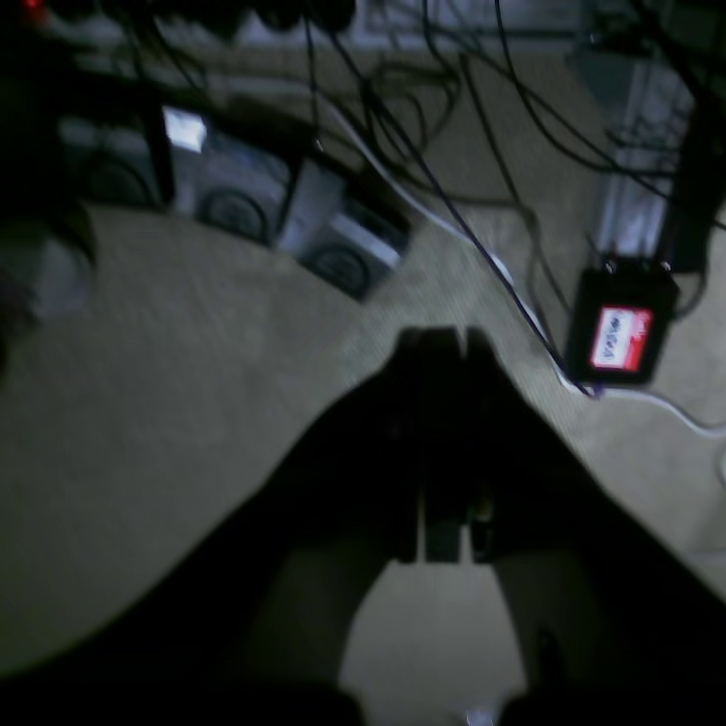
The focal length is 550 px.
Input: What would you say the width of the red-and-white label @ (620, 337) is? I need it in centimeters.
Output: I'd put it at 5 cm.
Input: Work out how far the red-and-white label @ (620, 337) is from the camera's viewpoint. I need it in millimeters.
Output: 545 mm or so.
